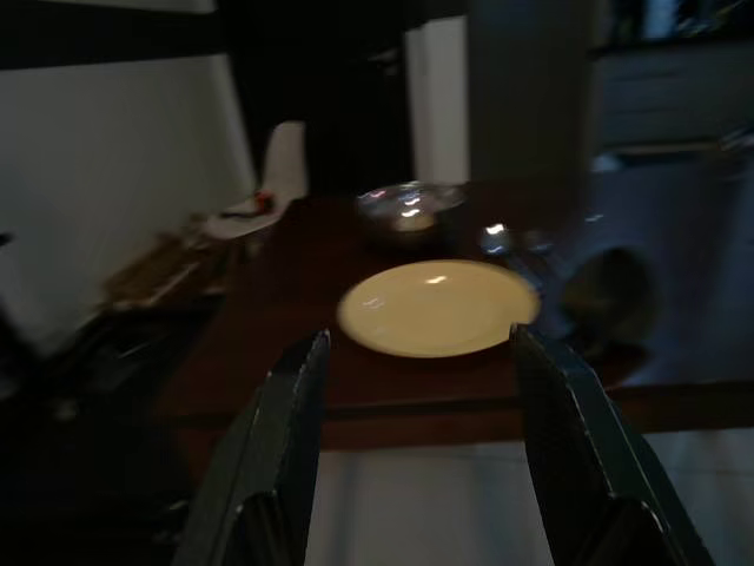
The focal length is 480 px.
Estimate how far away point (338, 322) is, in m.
0.517
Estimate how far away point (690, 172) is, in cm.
87.3
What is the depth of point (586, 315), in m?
0.420
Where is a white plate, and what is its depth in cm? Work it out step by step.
Position in the image: (428, 309)
Edge pixels: (338, 308), (537, 308)
Apparent size = 537 − 338 = 199 px
Real size ≈ 20.7 cm
Distance = focal length × real size / apparent size = 480 × 20.7 / 199 = 49.9 cm
